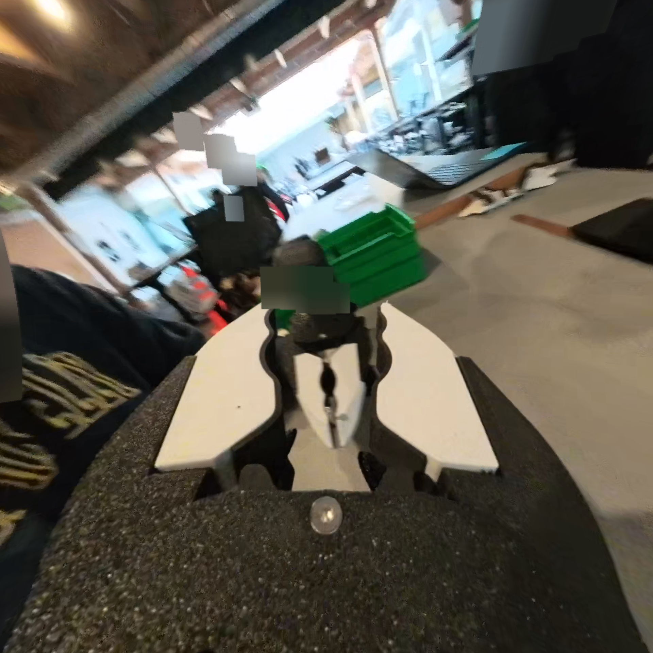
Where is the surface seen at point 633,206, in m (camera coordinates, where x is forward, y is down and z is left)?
(0.374, -0.164, -0.419)

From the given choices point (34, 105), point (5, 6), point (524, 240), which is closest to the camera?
point (524, 240)

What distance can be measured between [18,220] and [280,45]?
428.5 centimetres

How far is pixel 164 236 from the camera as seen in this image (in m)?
4.760

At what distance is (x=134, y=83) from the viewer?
3.454 metres

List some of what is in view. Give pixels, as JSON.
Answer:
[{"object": "laptop", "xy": [441, 166]}]

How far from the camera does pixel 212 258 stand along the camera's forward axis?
1.519 metres

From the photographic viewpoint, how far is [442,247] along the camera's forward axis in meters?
0.539

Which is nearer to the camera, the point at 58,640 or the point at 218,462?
the point at 58,640

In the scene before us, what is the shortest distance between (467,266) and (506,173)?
33.8 cm

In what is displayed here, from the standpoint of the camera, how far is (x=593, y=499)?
17.2 cm

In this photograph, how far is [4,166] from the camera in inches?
136.74

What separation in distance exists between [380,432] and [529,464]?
0.107 feet

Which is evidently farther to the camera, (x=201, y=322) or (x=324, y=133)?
(x=324, y=133)

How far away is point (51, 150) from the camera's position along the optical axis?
3.546 m

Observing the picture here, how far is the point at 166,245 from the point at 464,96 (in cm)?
487.4

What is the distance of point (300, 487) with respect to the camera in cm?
27.3

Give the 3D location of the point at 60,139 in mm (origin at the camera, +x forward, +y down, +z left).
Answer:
(3523, -2399, 3418)
